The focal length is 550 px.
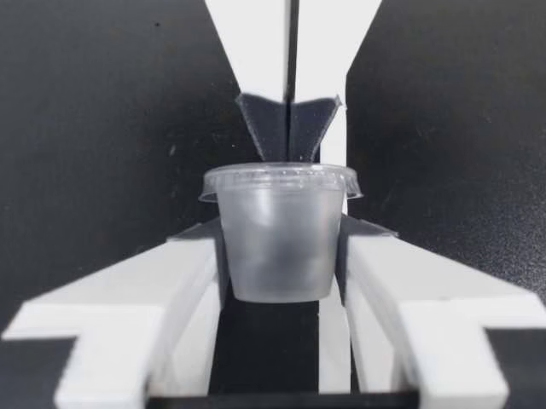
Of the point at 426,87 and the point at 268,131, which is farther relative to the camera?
the point at 426,87

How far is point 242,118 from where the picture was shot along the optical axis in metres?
0.182

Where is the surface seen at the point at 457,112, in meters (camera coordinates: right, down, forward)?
(0.056, -0.030, 0.182)

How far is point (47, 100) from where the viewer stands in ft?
0.610

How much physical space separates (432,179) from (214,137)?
7.2cm

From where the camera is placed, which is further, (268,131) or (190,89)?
(190,89)

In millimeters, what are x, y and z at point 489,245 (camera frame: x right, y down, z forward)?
(60, 13, 165)

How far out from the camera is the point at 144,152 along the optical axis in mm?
178

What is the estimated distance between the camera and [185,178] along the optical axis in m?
0.174

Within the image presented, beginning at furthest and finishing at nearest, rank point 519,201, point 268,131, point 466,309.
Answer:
point 519,201 → point 268,131 → point 466,309

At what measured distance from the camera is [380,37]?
195 mm

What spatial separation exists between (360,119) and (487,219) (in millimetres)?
52

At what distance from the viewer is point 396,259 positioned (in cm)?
8.7

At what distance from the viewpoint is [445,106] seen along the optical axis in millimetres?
183

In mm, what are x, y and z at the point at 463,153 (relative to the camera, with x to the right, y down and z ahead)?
(56, -16, 177)

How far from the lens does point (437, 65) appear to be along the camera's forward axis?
0.624 feet

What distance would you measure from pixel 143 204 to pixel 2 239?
44 mm

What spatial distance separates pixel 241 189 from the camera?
0.109 metres

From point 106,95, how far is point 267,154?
0.081 meters

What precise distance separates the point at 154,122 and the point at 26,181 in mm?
45

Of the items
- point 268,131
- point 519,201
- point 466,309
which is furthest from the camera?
point 519,201

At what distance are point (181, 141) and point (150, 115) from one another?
1.5 centimetres
